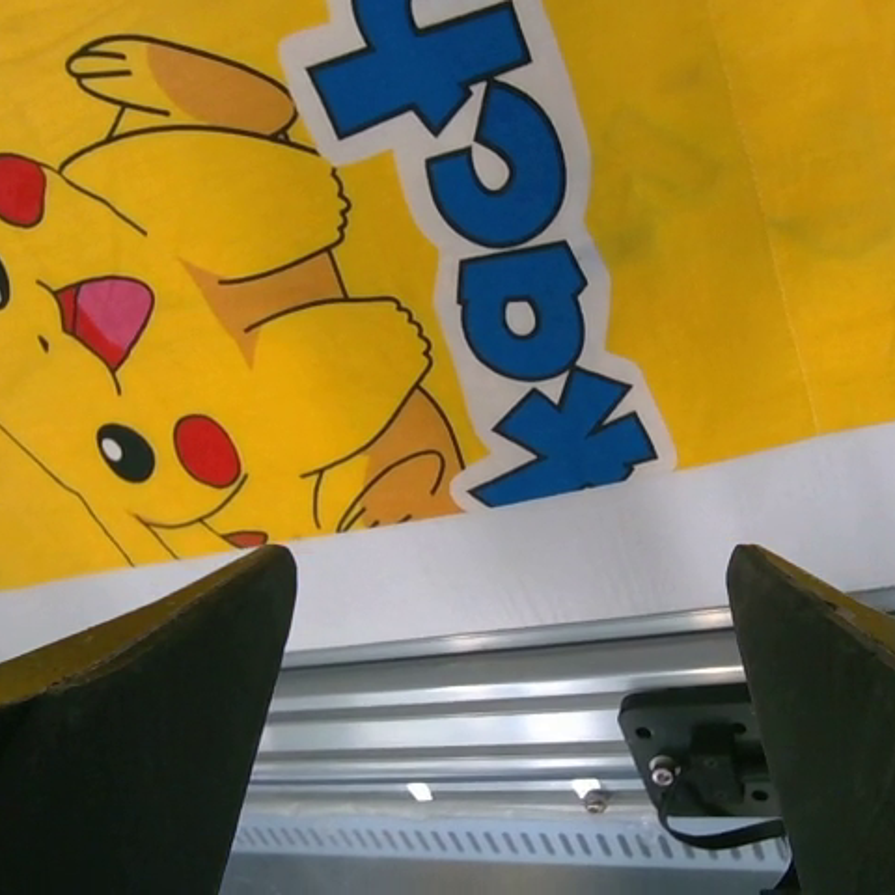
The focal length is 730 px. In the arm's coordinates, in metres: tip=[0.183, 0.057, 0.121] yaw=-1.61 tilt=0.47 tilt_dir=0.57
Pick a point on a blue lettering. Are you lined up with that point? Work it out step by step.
Blue lettering: pixel (413, 69)
Going straight down, the gripper lands at: (606, 365)
Error right in the image ≈ -0.062 m
Error up in the image ≈ 0.087 m
Image right, in the arm's axes = (cos(yaw), sin(yaw)) = (cos(-1.61), sin(-1.61)) = (-0.039, -0.999)
Image up, in the arm's axes = (-sin(yaw), cos(yaw)) = (0.999, -0.039)
Move = error right × image right + error up × image up = -0.062 × (-0.039, -0.999) + 0.087 × (0.999, -0.039) = (0.089, 0.059) m
New position = tip + move = (0.183, 0.057) + (0.089, 0.059) = (0.272, 0.116) m
Distance to move = √(0.089² + 0.059²) = 0.107 m
Lined up (within 0.02 m)? 0.107 ≥ 0.02, so no
